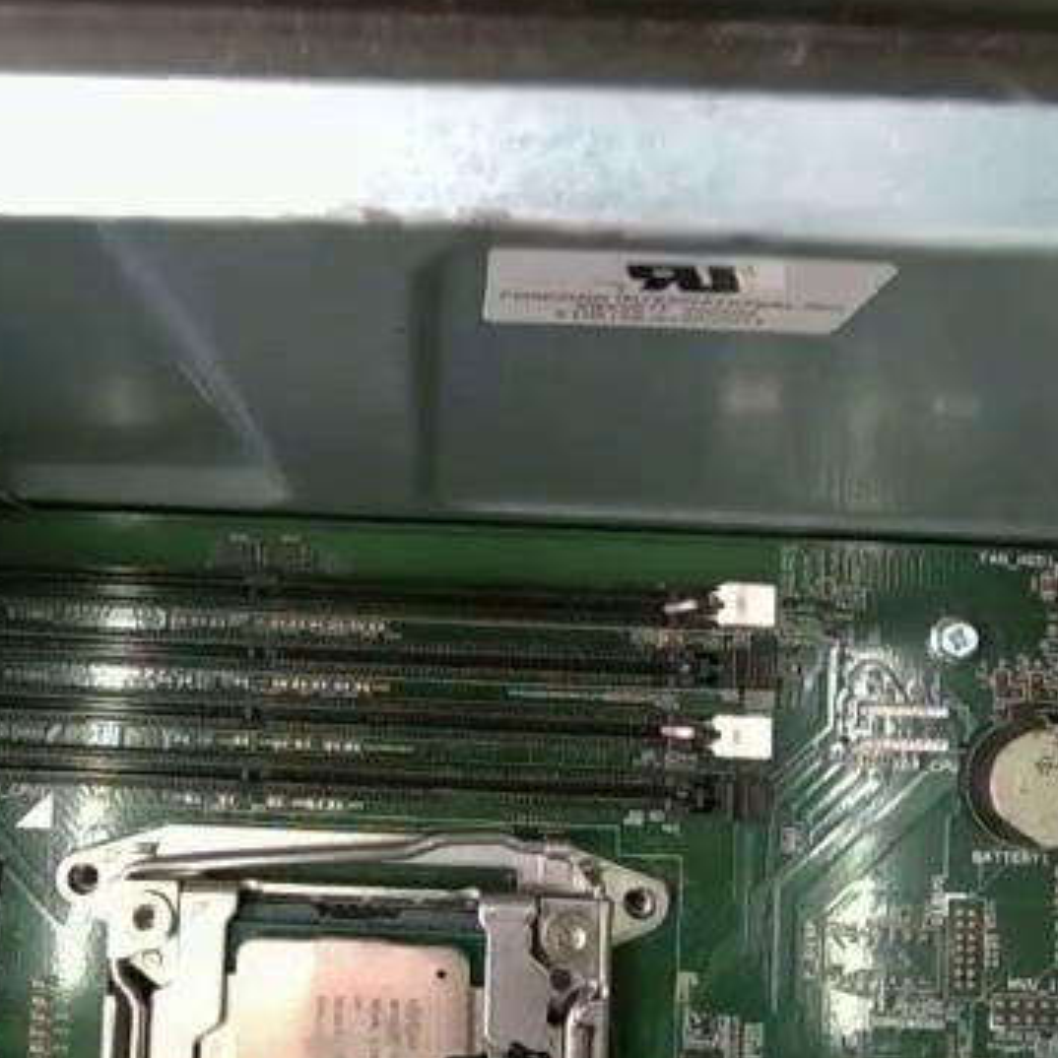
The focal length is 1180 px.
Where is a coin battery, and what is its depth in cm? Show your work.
Location: (1044, 778)
Opposite edges: (1032, 846), (1045, 719)
Apparent size = sqrt((1045 - 1032)^2 + (846 - 719)^2) = 128 px
Actual size: about 2.1 cm
Distance from the camera = focal length * actual size / apparent size = 1180 * 2.1 / 128 = 19.4 cm
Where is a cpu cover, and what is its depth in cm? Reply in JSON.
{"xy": [562, 929], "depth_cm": 19.1}
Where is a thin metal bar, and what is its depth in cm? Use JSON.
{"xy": [347, 855], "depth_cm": 19.5}
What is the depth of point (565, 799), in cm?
19.7
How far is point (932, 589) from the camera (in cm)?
19.9
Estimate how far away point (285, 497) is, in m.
0.19
